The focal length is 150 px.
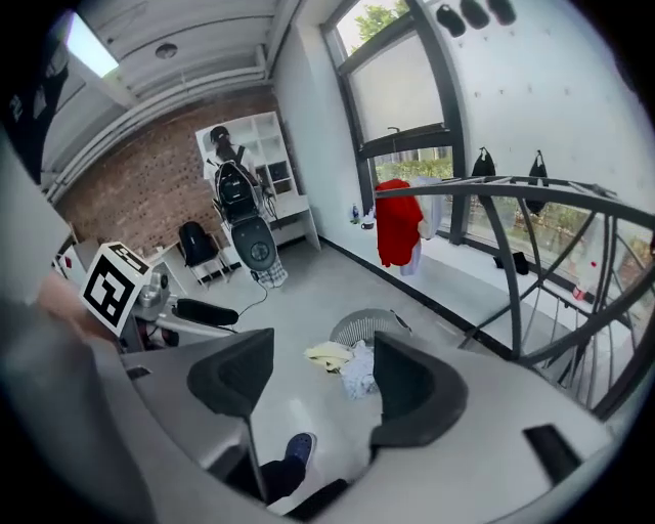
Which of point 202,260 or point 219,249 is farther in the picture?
point 219,249

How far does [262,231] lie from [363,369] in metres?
1.114

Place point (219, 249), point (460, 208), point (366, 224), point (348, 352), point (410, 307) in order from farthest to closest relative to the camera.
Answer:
point (219, 249), point (366, 224), point (410, 307), point (460, 208), point (348, 352)

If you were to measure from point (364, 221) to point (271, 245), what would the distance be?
0.880 metres

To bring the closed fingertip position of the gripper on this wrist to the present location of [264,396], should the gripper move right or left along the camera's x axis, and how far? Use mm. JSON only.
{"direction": "left", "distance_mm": 326}

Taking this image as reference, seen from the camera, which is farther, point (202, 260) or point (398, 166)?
point (202, 260)

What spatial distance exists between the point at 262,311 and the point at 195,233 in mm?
1330

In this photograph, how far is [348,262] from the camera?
65.15 inches

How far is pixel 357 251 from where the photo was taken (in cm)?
151.6

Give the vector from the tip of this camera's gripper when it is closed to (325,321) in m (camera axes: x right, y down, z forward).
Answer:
(0.014, 0.400, 0.946)

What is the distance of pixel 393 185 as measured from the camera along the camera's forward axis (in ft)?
1.643

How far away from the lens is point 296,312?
3.902 feet

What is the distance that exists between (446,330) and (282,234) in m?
2.264

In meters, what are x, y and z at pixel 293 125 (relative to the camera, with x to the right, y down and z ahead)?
(-0.396, -1.660, 1.552)

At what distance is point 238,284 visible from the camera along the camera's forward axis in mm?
1774

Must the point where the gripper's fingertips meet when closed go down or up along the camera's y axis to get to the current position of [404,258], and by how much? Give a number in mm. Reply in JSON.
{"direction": "up", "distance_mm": 53}

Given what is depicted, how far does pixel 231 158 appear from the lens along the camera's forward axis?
0.914 metres

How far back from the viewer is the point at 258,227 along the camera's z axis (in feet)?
3.732

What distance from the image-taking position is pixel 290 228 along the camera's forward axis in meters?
2.347

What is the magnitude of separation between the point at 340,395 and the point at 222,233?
2.291 m

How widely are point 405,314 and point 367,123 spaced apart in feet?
5.115

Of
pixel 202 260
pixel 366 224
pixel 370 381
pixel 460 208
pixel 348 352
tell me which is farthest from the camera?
pixel 202 260

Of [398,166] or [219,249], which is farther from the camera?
[219,249]

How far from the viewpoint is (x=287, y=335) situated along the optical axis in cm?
101.4

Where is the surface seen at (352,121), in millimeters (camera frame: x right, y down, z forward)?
(249, -1237, 1109)

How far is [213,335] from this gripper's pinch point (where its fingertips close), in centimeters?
11.6

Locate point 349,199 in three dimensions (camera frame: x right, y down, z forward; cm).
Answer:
(23.8, -57.7, 143.3)
